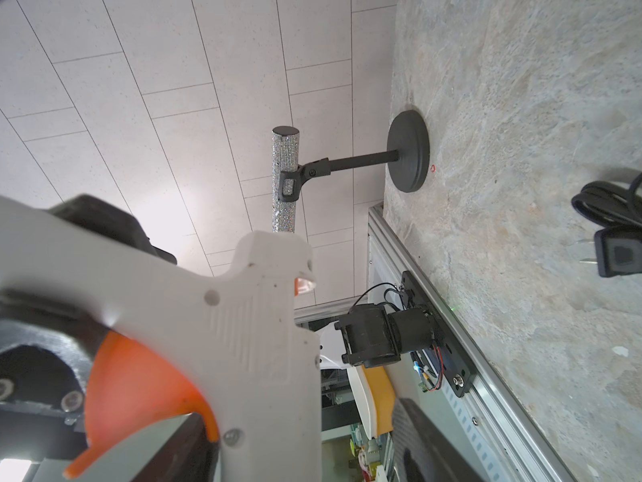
**Measure how far point [627, 219] and point [404, 346] are from each other. [centimetres] Number only.**
30.5

**Which is farther away in this picture, point [404, 346] or point [620, 370]?**
point [404, 346]

**How far does the camera sit from point [563, 24] in centimetres? Number only.**
21.1

**Compute the depth of point [155, 357] in camera coordinates. [centimetres] Number only.**
9.5

**Check whether the distance from the camera to point [549, 173] exceeds 10 centimeters. Write 1 for yes and 0 for no.**
1

**Estimate the camera's range to point [627, 219]. [centimetres] Number only.**
18.1

**What is the distance between point [549, 173] and point [431, 190], measured point to point in centimetres? Number only.**
18.4

